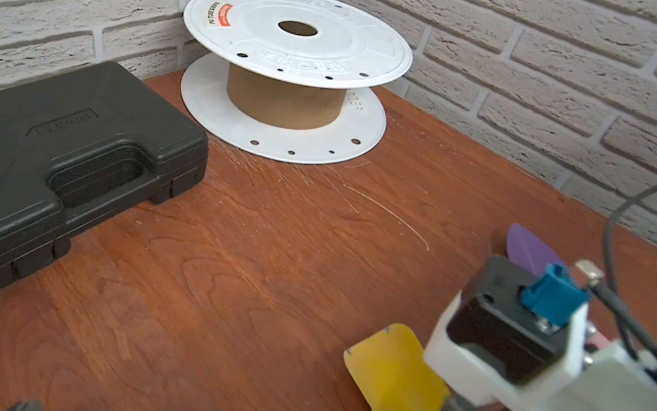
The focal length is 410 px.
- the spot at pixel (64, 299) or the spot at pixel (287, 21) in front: The spot at pixel (64, 299).
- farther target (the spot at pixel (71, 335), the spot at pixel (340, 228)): The spot at pixel (340, 228).
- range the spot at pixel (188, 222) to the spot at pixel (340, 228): 0.158 m.
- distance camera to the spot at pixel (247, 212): 0.419 m.
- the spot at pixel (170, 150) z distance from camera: 0.367 m.
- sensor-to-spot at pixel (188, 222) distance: 0.387 m.
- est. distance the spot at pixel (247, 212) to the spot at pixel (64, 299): 0.185 m.
